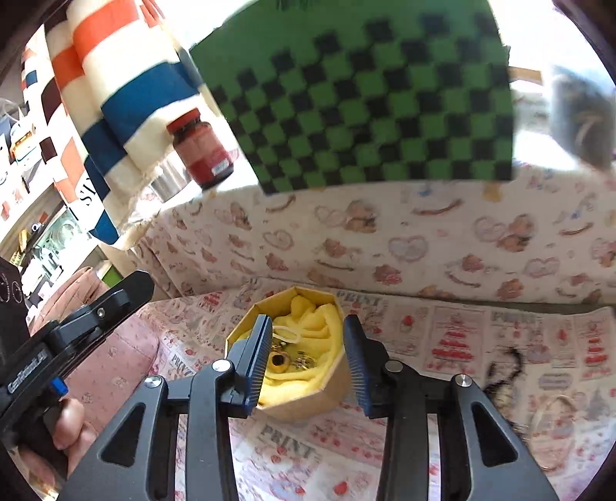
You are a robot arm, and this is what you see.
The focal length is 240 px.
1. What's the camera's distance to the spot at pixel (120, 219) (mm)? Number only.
247
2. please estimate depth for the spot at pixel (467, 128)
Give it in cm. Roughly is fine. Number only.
8
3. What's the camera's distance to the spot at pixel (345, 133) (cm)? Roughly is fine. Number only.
12
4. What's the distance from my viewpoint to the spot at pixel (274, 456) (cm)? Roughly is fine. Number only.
15
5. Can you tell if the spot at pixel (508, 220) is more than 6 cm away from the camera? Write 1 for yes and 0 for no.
1
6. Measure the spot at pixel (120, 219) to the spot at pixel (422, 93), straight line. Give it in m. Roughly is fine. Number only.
0.35
